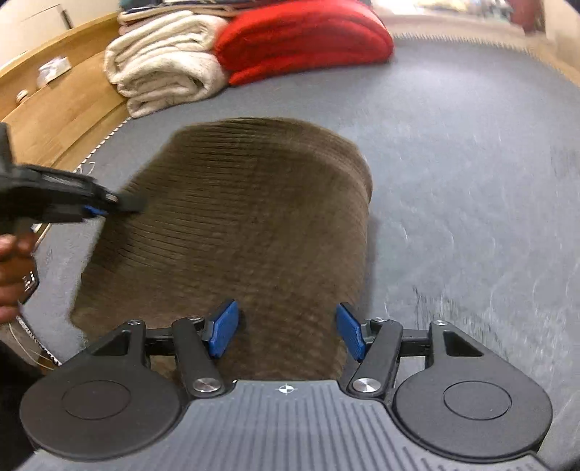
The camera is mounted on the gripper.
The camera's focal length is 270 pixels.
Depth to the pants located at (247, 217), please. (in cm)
17.2
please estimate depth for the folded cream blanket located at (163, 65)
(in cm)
73.8
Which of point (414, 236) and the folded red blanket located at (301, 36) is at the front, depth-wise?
point (414, 236)
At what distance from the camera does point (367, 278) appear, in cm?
23.6
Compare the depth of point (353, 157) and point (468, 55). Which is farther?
point (468, 55)
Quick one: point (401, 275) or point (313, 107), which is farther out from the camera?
point (313, 107)
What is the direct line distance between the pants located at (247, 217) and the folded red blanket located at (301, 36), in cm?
74.7
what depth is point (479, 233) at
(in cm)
23.1
